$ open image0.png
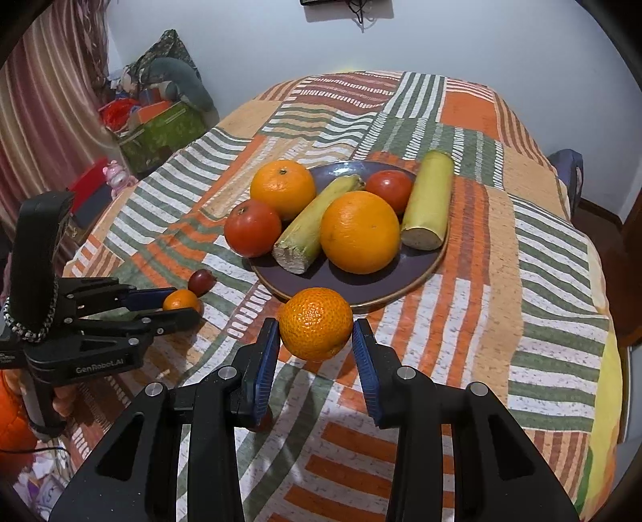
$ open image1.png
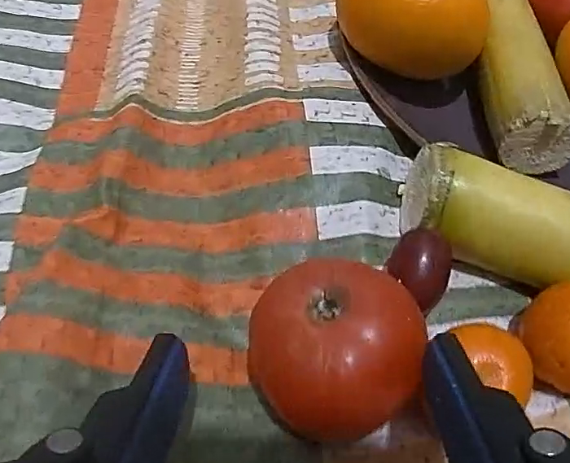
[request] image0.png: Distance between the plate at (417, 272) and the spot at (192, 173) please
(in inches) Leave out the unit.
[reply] 14
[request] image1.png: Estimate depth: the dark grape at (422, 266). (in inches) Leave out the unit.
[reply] 6
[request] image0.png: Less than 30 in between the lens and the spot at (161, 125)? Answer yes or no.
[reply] no
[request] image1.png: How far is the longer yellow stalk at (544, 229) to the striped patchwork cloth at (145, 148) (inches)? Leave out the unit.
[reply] 6
